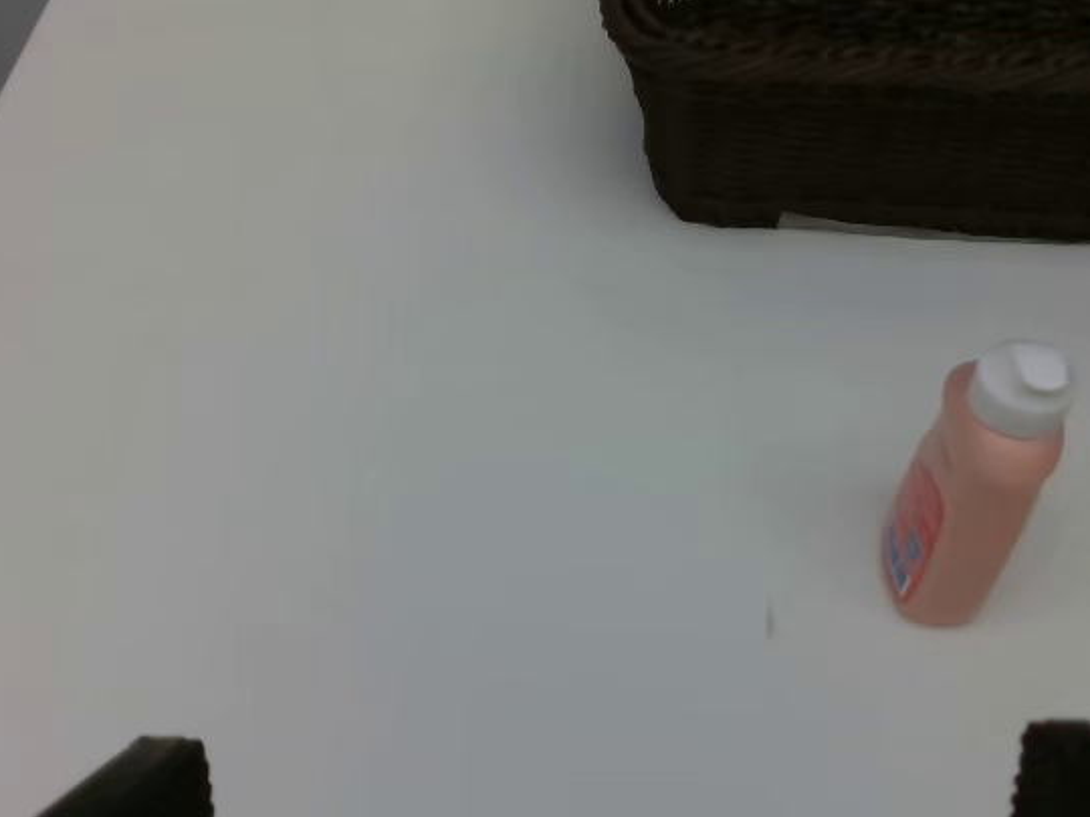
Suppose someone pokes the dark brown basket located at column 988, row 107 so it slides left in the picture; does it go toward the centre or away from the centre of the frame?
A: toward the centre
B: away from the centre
A
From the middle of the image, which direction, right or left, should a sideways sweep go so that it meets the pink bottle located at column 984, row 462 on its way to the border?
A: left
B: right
B
